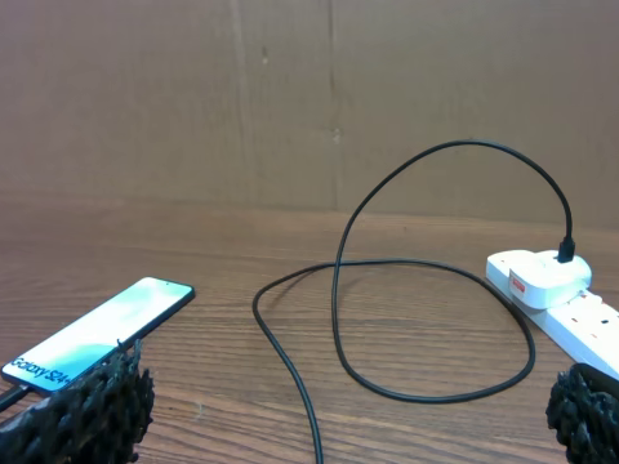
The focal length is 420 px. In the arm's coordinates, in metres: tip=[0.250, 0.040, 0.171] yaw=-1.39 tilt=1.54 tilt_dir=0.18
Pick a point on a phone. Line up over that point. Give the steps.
Phone: at (108, 329)
Going straight down, the gripper lands: below the picture
Error right in the picture: about -0.243 m
Error up in the picture: about 0.238 m
Picture right, in the arm's axes = (cos(yaw), sin(yaw)) = (cos(-1.39), sin(-1.39)) = (0.180, -0.984)
Picture up, in the arm's axes = (-sin(yaw), cos(yaw)) = (0.984, 0.180)
Move = error right * picture right + error up * picture up = -0.243 * (0.180, -0.984) + 0.238 * (0.984, 0.180) = (0.190, 0.282) m
New position = tip + move = (0.250, 0.040) + (0.190, 0.282) = (0.440, 0.322) m
Distance to move = sqrt(0.190^2 + 0.282^2) = 0.340 m
Lined up already (within 0.02 m)? 0.340 >= 0.02, so no
